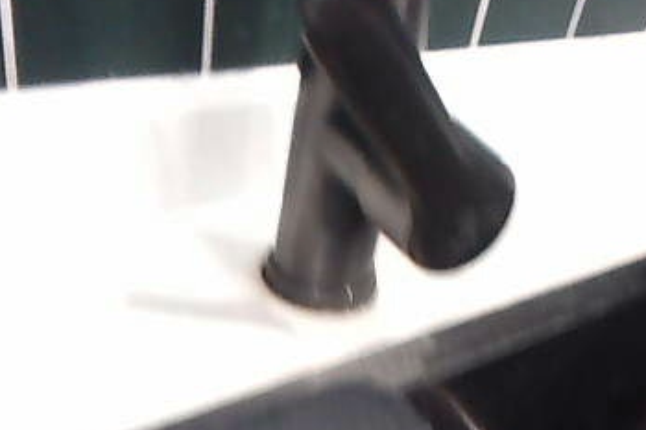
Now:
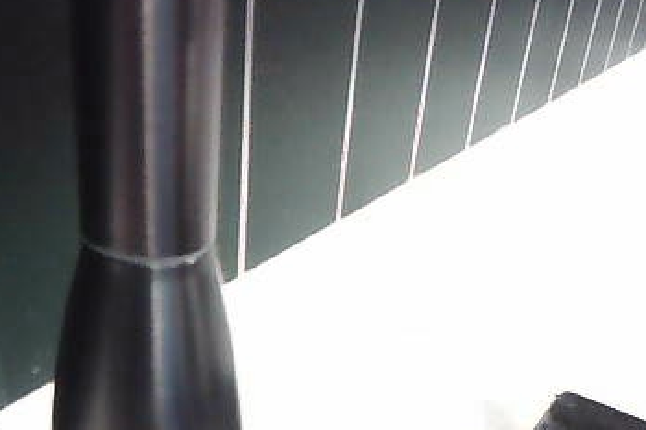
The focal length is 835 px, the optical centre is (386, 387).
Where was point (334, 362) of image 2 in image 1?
[531, 158]
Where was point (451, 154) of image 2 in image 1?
out of view
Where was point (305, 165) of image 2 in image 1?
out of view
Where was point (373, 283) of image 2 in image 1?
[587, 112]
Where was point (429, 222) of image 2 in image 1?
out of view
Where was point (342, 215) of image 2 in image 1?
[575, 38]
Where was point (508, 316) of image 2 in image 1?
out of view
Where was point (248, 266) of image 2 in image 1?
[482, 46]
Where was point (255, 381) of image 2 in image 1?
hidden
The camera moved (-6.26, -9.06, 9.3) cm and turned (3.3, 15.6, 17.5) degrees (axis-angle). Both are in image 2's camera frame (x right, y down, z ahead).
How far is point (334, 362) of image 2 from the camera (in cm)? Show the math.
Same point in image 1: (531, 158)
Lens distortion: small
Corrected for the turn = (531, 158) rotated by (-3.3, -15.6, -17.5) degrees = (238, 210)
Parallax in y = 210 - 362 = -152 px
Pixels from centre = 210 - 387 = -177 px
Depth = (focal length * move down - pixels from centre * move ahead) / parallax = (835 * (-9.06) - (-177) * 9.3) / (-152) = (-7565.1 - (-1646.1)) / (-152) = -5919 / (-152) = 38.9 cm
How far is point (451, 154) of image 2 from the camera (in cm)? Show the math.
Same point in image 1: out of view, so can't triangulate
Depth by eye: about 49.1 cm
